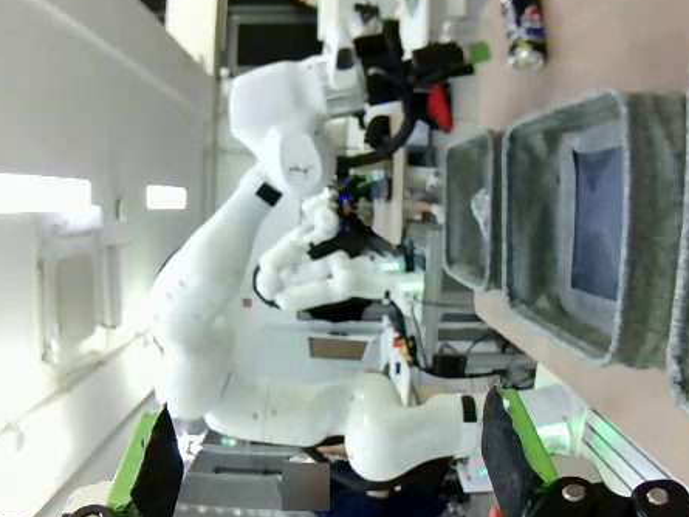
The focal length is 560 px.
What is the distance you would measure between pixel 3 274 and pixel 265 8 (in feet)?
14.17

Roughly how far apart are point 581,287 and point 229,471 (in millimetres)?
4481

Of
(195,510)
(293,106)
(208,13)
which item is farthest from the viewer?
(208,13)

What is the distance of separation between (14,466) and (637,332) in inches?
108.07

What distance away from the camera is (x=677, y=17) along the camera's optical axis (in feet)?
1.32

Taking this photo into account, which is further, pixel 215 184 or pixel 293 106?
pixel 215 184

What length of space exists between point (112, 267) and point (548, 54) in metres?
3.15

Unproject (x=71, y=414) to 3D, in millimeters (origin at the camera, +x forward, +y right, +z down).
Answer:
(2850, -1521, 876)

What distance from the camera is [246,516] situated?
13.847 feet

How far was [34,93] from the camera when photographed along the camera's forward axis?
2406mm

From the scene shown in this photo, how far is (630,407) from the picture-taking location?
49.0 cm

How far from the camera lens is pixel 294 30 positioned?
219.88 inches

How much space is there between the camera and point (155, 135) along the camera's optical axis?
4.01 m

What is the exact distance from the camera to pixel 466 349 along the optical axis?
2.52 m

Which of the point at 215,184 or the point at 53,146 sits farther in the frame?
the point at 215,184

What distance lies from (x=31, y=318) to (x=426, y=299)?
1899mm

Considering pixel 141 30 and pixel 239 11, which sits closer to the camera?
pixel 141 30

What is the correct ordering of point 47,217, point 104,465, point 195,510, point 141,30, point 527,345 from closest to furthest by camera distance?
1. point 527,345
2. point 47,217
3. point 104,465
4. point 141,30
5. point 195,510

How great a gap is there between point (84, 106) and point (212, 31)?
269.4 centimetres

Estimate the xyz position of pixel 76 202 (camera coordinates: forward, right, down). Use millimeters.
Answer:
(2924, -1494, -321)

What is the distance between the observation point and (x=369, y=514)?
2.92 metres

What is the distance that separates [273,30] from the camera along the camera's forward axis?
557.4 cm

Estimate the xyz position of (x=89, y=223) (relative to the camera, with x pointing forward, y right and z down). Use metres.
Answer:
(3.073, -1.483, -0.206)
